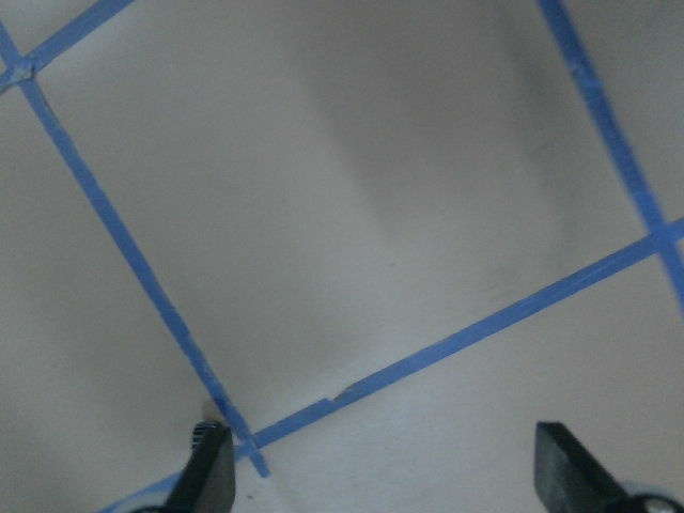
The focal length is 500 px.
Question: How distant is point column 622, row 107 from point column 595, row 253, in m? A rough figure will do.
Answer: around 0.07 m

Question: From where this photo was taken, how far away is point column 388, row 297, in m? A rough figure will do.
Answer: around 0.27 m

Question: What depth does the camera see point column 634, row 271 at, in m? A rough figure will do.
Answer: around 0.25 m

